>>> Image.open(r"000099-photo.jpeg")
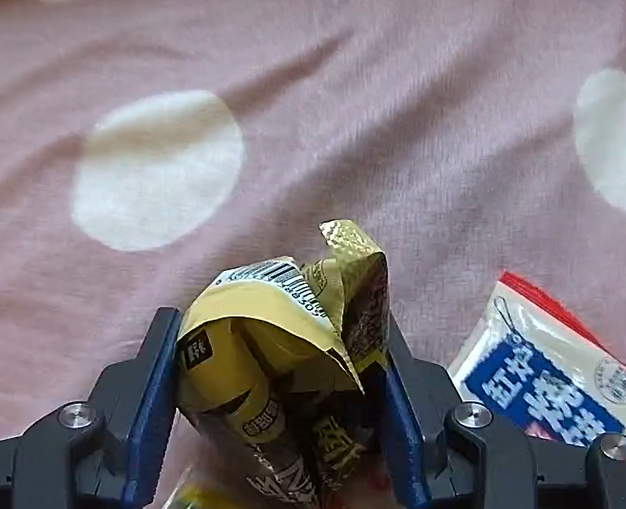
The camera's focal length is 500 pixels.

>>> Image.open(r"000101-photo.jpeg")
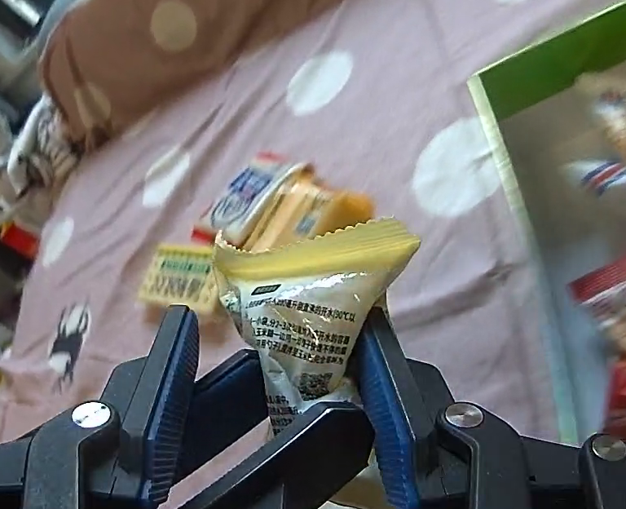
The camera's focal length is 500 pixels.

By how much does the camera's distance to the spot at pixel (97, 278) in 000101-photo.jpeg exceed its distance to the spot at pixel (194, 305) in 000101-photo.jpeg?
132 mm, approximately.

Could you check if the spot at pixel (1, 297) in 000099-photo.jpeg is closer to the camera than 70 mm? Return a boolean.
False

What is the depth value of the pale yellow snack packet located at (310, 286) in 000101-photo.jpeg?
It's 113 mm away.

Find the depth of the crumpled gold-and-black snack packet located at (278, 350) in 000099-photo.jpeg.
Its depth is about 100 mm.

